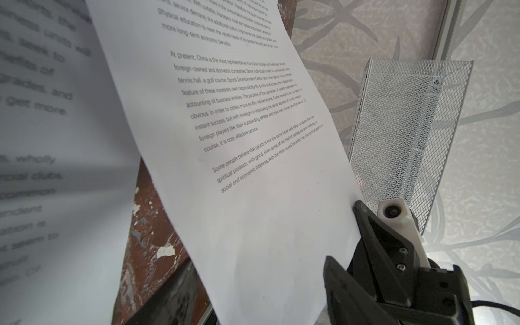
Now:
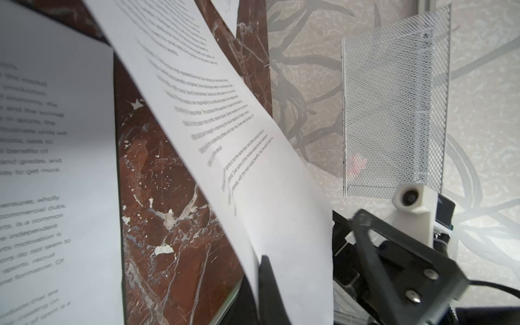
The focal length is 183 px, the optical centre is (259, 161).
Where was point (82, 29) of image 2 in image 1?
out of view
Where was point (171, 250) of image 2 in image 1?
[173, 252]
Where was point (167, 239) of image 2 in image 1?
[172, 238]
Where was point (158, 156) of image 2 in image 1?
hidden
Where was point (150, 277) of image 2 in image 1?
[145, 288]
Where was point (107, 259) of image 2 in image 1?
[102, 265]
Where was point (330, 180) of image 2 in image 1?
hidden
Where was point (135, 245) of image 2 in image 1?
[138, 244]
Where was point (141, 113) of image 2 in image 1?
hidden
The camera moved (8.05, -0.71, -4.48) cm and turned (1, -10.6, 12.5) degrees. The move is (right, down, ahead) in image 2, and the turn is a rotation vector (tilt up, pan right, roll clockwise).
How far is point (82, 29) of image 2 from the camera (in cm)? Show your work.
Same point in image 1: out of view, so can't triangulate
Estimated depth ≈ 15.2 cm
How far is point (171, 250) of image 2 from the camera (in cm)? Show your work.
Same point in image 1: (173, 252)
Lens distortion: small, but non-square pixels can throw off triangulation
Estimated depth ≈ 22.9 cm
